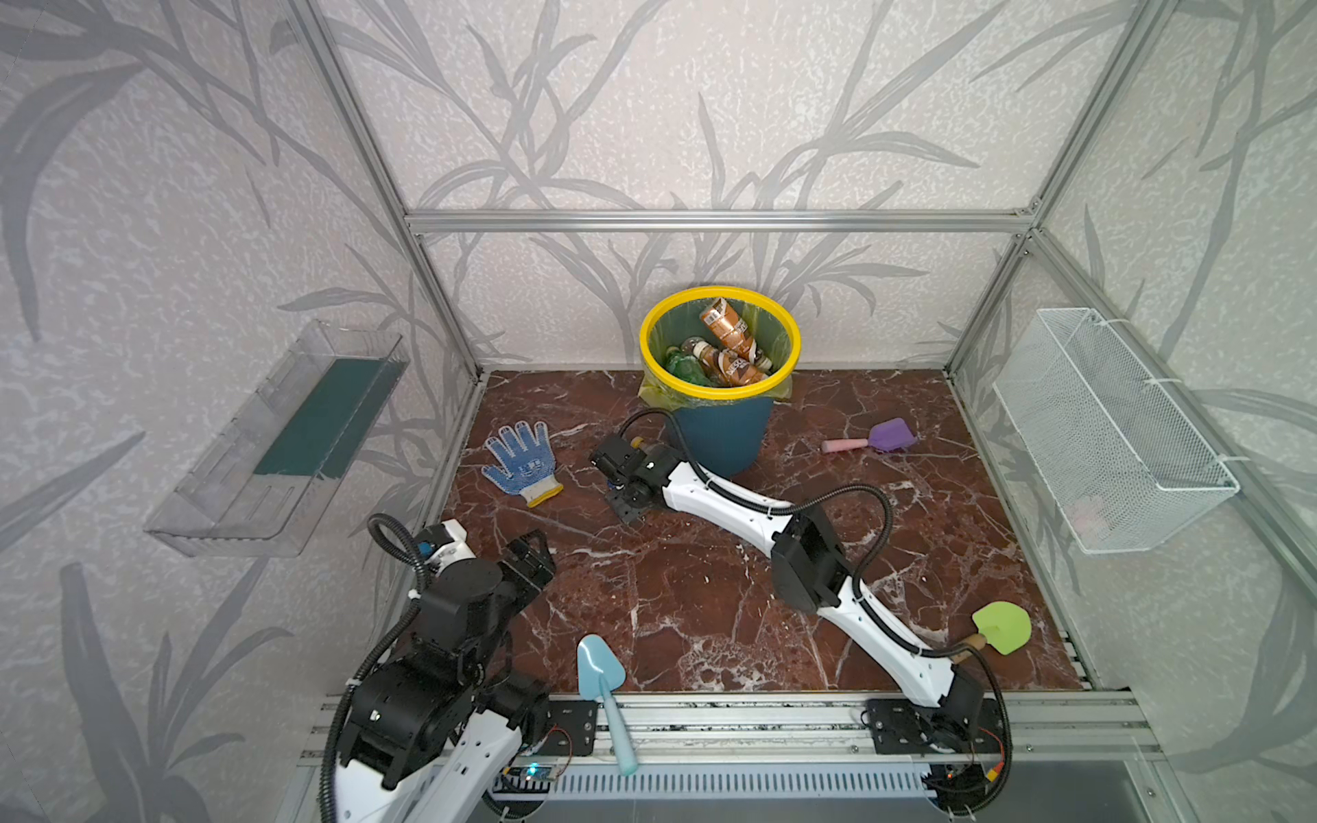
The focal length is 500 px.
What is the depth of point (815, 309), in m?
1.169
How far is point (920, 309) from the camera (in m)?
1.168
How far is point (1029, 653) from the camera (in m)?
0.822
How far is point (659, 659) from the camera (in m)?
0.819
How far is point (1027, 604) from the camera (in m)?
0.873
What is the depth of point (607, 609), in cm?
87.0
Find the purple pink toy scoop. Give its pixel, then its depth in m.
(889, 435), 1.102 m
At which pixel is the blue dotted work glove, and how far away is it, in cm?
(529, 471), 104.5 cm
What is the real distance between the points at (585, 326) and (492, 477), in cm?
40.5
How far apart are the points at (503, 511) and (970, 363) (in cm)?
112.1
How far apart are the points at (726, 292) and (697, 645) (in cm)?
62.3
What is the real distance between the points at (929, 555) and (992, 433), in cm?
40.0
